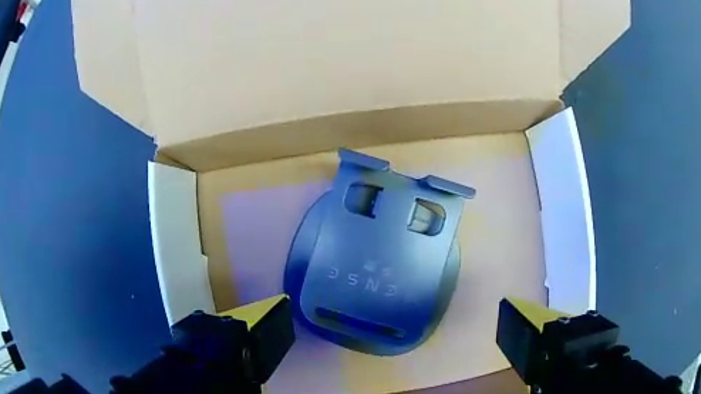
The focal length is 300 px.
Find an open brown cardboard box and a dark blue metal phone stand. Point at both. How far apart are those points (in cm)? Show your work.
Open brown cardboard box: at (558, 194), depth ≈ 13.1 cm
Dark blue metal phone stand: at (371, 272), depth ≈ 12.2 cm
Gap in the image plane ≈ 9.5 cm
Depth gap = 13.1 - 12.2 = 0.9 cm
Total distance = √(gap in the image plane² + depth gap²) = √(9.5² + 0.9²) = 9.5 cm
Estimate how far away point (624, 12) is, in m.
0.087
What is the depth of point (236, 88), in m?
0.096
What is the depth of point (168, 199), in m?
0.116
